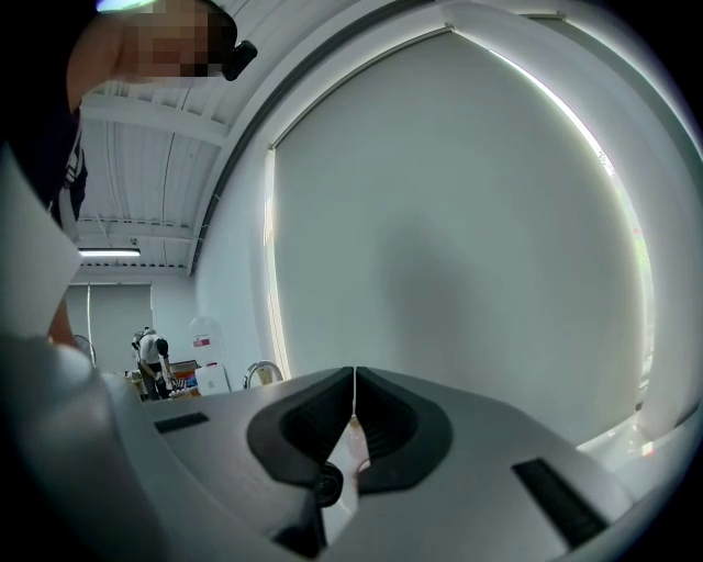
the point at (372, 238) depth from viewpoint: 0.60 metres
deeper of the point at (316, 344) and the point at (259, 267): the point at (259, 267)
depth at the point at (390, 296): 0.55 metres
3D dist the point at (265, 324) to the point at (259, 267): 0.34 metres
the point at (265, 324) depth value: 0.85 metres
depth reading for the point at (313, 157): 0.83 metres
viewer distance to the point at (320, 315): 0.73 metres
